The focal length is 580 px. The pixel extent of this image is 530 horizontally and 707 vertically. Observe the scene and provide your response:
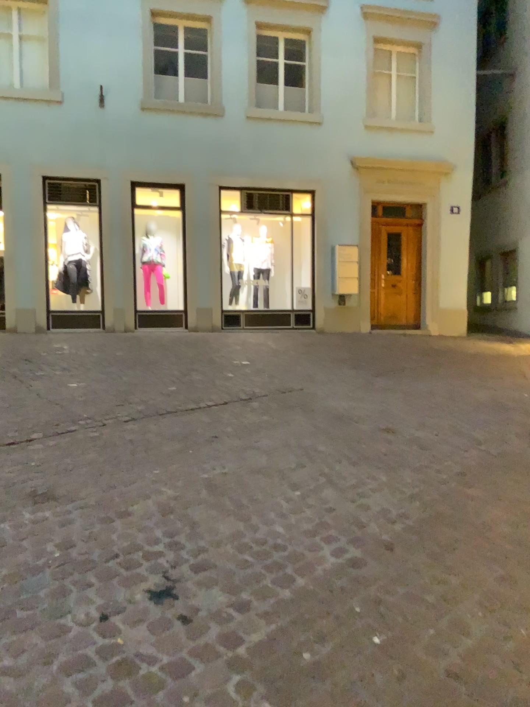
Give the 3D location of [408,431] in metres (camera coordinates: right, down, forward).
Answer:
(1.07, 0.63, 4.31)

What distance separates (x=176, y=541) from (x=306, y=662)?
902 mm

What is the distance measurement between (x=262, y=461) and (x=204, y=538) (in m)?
1.04

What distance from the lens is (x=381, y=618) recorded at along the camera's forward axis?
2.05 metres

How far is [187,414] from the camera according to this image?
453 cm

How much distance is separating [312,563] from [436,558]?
0.54 meters

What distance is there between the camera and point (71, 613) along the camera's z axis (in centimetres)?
202

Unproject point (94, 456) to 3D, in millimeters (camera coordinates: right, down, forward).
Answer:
(-1045, 675, 3578)

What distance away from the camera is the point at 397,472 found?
11.4 ft

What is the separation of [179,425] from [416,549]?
215 centimetres

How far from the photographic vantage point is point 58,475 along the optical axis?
3250 mm

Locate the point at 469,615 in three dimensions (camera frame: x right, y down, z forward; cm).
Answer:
(73, 96, 207)

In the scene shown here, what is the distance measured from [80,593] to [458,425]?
3226 mm

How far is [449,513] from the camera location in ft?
9.57

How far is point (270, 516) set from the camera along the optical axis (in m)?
2.83

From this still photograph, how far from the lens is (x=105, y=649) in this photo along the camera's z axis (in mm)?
1857

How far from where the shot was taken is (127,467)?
11.2 ft
